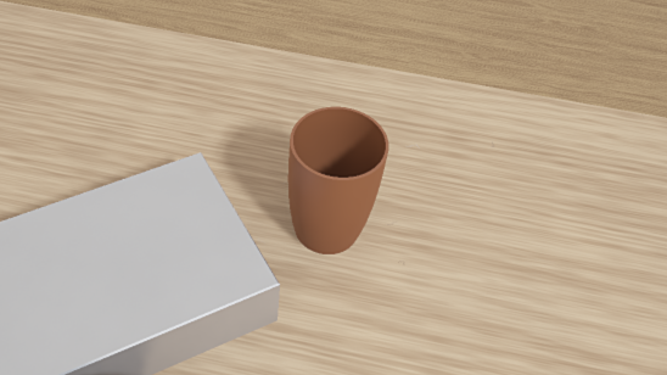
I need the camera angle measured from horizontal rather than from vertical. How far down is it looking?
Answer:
50°
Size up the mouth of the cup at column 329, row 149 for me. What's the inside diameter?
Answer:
5 centimeters
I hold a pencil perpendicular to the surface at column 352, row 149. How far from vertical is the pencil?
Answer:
88°
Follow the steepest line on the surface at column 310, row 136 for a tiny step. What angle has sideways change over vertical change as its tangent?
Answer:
1°
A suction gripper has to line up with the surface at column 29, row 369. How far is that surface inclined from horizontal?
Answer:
0°
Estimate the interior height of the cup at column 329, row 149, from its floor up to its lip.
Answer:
7 centimeters
